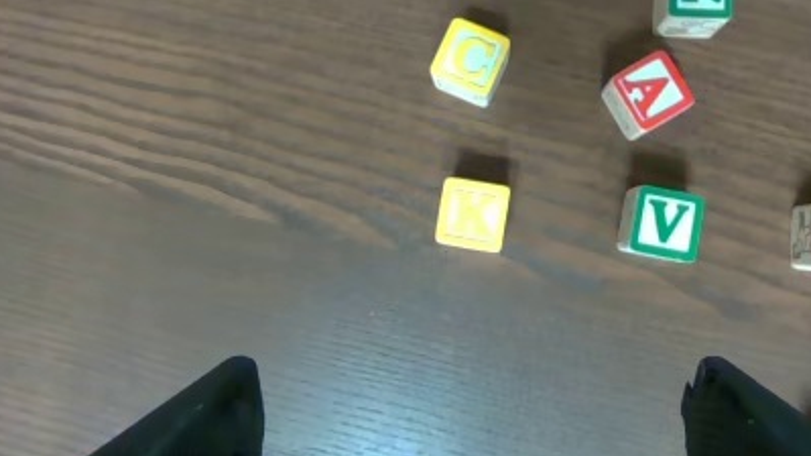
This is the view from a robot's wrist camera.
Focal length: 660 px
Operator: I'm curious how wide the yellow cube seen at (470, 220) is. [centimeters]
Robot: about 3.0 centimeters
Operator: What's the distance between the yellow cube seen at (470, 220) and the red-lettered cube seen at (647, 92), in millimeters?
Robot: about 100 millimeters
